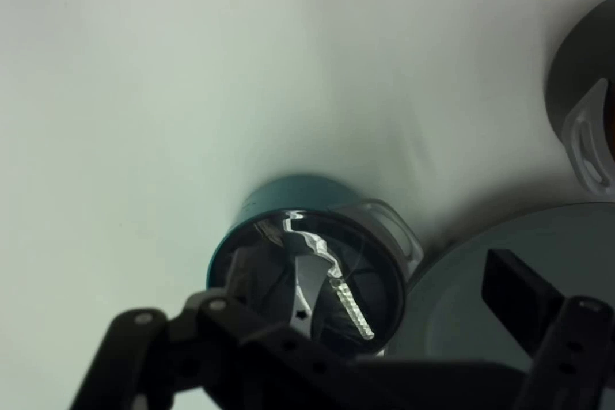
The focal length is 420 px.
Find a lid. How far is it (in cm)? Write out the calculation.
Pixel: (301, 264)
Opposite edges: (232, 231), (401, 315)
Span in pixels = sqrt((401 - 232)^2 + (315 - 231)^2) = 189 px
Actual span: about 10.7 cm
Depth = focal length * actual span / span in pixels = 420 * 10.7 / 189 = 23.8 cm
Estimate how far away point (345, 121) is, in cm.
29.0
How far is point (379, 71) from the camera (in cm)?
27.6
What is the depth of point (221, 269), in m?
0.242
